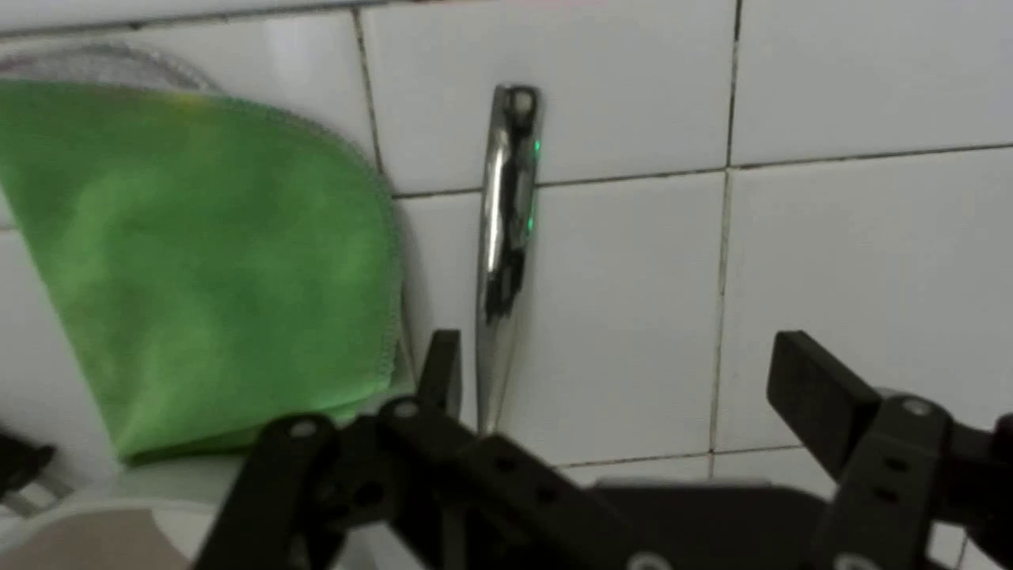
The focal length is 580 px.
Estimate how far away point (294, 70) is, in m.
0.171
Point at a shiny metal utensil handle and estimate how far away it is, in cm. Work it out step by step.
Pixel: (506, 207)
Edge pixels: (478, 256), (527, 260)
Span in pixels = sqrt((527 - 478)^2 + (260 - 256)^2) = 49 px
Actual span ≈ 1.6 cm
Depth = focal length * actual span / span in pixels = 580 * 1.6 / 49 = 18.9 cm
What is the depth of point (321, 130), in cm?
17.0
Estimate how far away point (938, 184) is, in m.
0.191
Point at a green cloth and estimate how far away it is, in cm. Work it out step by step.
Pixel: (230, 261)
Edge pixels: (36, 269), (401, 269)
Span in pixels = 401 - 36 = 365 px
Actual span ≈ 10.6 cm
Depth = focal length * actual span / span in pixels = 580 * 10.6 / 365 = 16.8 cm
